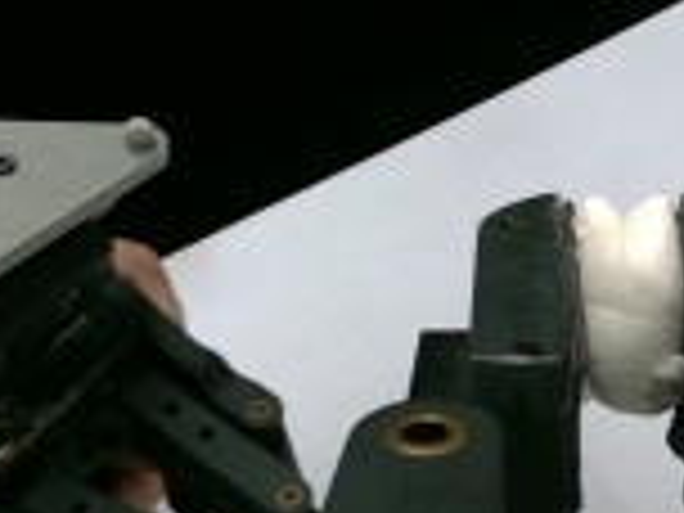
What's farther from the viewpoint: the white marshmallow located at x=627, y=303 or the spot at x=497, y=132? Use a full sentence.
Between the white marshmallow located at x=627, y=303 and the spot at x=497, y=132, the object deeper in the scene is the spot at x=497, y=132.

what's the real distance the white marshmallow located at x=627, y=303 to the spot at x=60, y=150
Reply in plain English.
Straight-line distance, the white marshmallow located at x=627, y=303 to the spot at x=60, y=150: 13 cm.

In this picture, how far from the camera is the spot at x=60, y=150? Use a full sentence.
The camera's distance to the spot at x=60, y=150 comes out to 20 cm.

